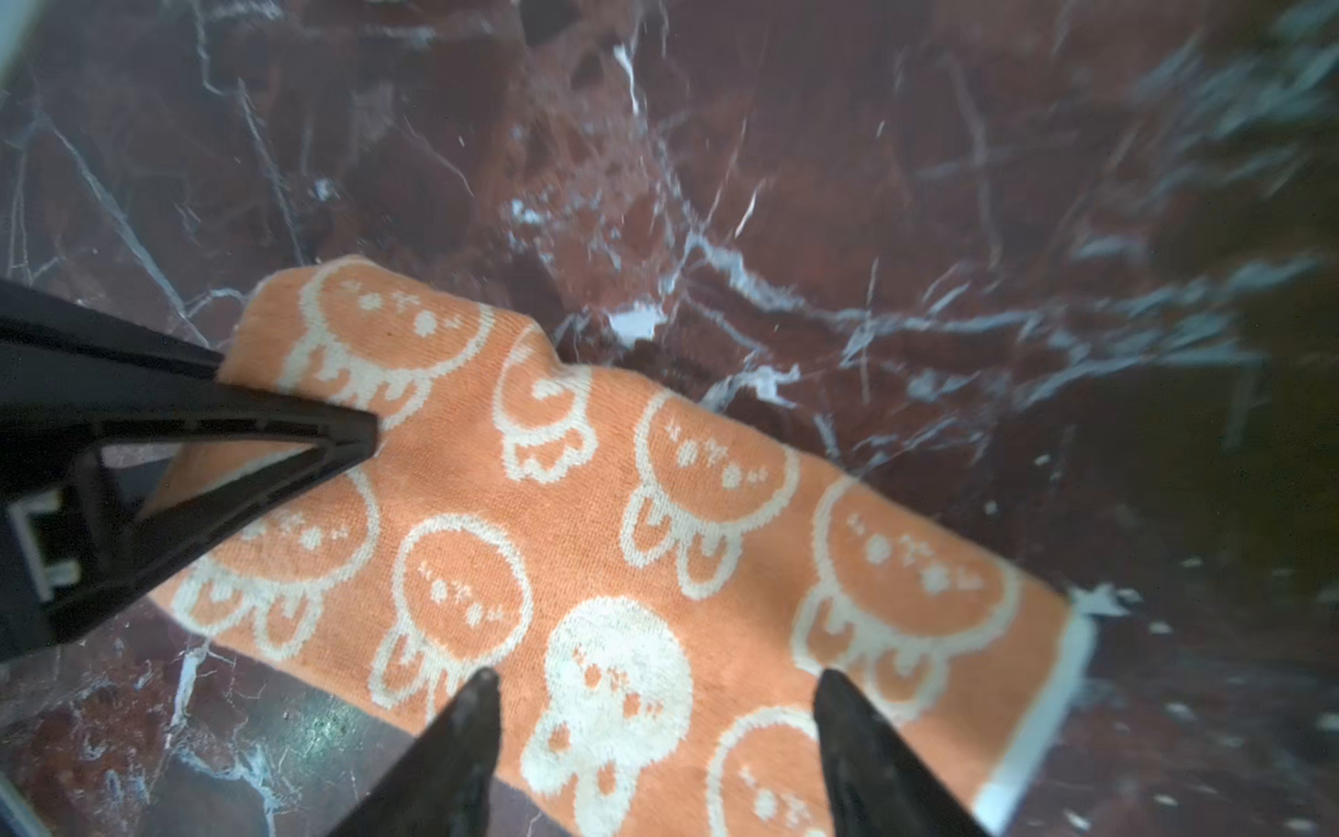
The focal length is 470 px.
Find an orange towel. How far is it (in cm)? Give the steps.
Pixel: (569, 533)
Edges: (522, 787), (704, 410)
Size in the image = √((704 − 522)² + (787 − 410)²) = 419 px
Actual size ≈ 12.8 cm
Depth = focal length × actual size ÷ size in the image = 470 × 12.8 ÷ 419 = 14.4 cm
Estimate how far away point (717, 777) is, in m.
0.14
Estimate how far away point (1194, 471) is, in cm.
12.6
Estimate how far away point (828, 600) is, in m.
0.13
